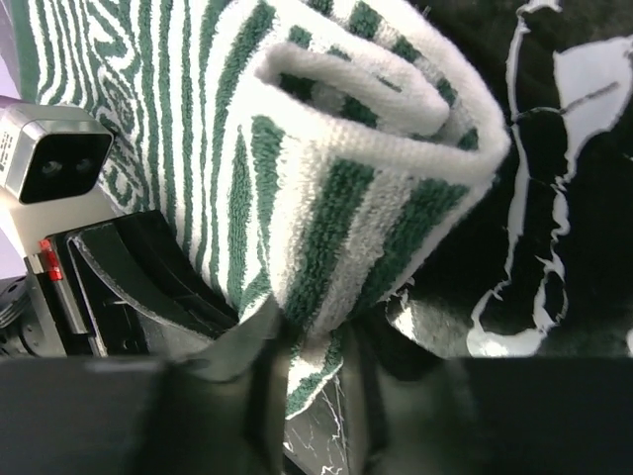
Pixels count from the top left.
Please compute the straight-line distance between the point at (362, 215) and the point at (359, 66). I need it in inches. Somewhere around 1.4 in.
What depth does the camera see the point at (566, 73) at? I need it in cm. Roughly 7.9 cm from the viewpoint.
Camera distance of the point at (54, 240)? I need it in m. It's about 0.180 m away.
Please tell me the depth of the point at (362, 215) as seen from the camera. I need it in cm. The point at (362, 215) sits about 8.5 cm away.
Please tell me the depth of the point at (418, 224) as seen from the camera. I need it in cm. Looks like 8.8 cm.
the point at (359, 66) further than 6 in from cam no
